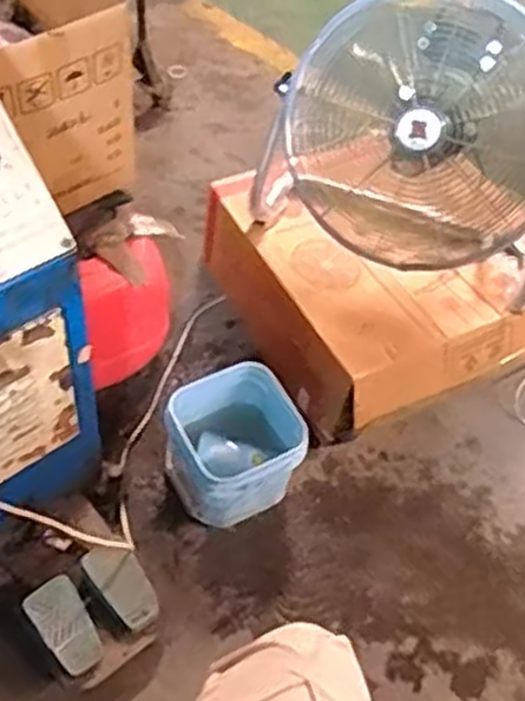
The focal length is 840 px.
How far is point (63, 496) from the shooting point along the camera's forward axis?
4.977 ft

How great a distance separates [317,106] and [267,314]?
466 mm

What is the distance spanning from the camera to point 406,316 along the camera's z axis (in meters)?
1.551

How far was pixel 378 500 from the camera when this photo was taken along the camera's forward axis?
1620 millimetres

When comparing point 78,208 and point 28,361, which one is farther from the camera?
point 78,208

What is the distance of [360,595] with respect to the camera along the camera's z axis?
150.3 cm

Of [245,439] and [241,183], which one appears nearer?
[245,439]

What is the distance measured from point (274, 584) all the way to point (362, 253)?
678 millimetres

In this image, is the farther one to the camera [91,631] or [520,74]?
[520,74]

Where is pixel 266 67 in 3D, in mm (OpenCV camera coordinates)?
(12, -887, 2565)

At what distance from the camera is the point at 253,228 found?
5.616 ft

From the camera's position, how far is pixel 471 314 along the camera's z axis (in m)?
1.646

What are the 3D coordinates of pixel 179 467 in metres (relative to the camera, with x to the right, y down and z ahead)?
(-0.152, 0.213, 1.552)

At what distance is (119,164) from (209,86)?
97.3cm

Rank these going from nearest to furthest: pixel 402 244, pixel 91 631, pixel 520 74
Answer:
pixel 91 631 → pixel 520 74 → pixel 402 244

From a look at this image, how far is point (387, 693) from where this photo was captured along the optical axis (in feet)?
4.664

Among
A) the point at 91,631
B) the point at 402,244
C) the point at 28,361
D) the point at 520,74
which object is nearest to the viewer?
the point at 28,361

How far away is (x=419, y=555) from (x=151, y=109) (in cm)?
142.1

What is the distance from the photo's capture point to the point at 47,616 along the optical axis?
1.324 m

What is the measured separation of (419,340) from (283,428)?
0.965 feet

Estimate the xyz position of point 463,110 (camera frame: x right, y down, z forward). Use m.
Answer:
(0.359, -0.430, 1.479)

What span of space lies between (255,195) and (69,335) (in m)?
0.658

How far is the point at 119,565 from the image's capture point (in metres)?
1.391
